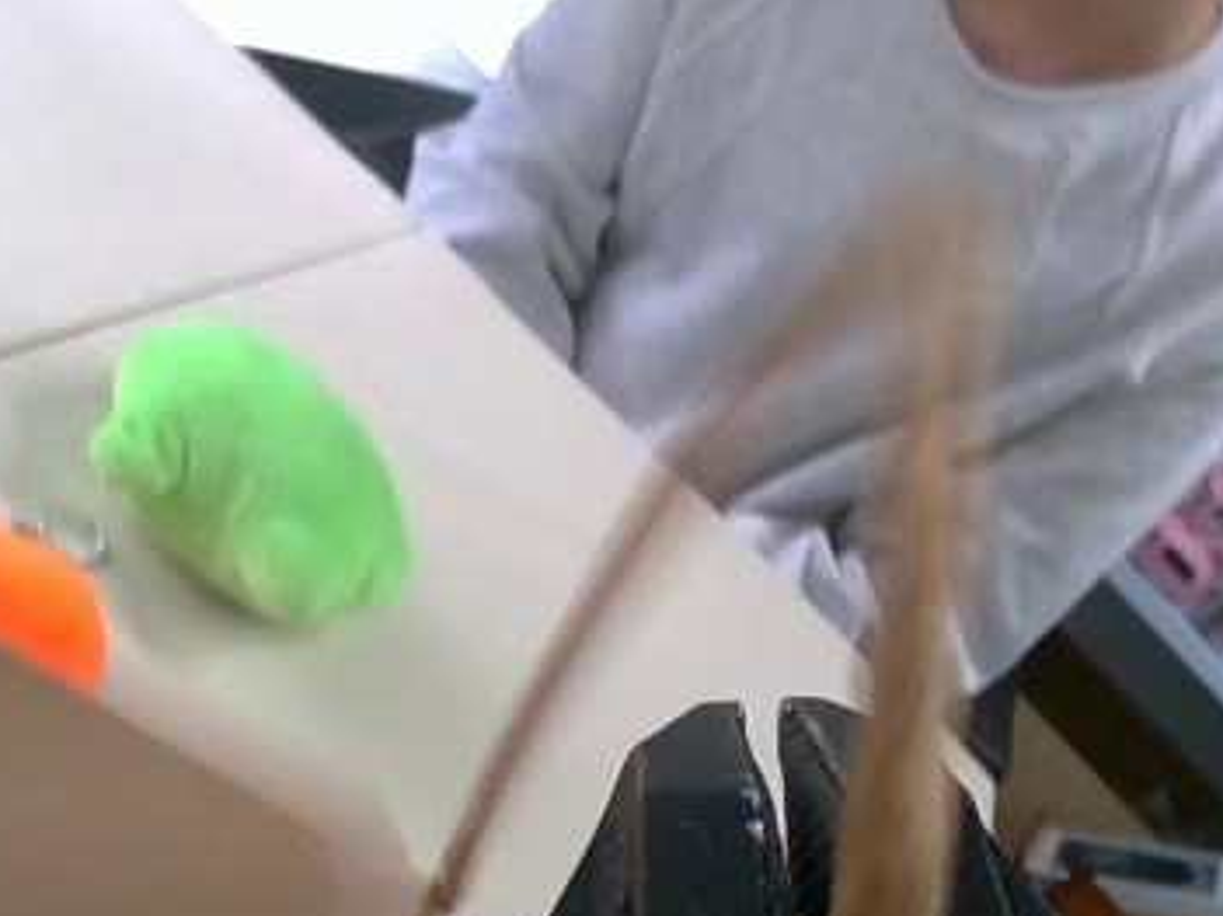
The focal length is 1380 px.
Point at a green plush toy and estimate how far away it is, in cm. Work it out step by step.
Pixel: (256, 478)
Opposite edges: (133, 343), (370, 603)
Size in the image = sqrt((370 - 133)^2 + (603 - 343)^2) = 352 px
Physical size: about 9.2 cm
Depth = focal length * physical size / size in the image = 1380 * 9.2 / 352 = 36.1 cm
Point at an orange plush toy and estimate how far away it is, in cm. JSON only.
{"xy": [15, 590], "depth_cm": 26.9}
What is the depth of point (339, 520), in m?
0.363
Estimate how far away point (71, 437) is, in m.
0.375
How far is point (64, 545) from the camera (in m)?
0.347
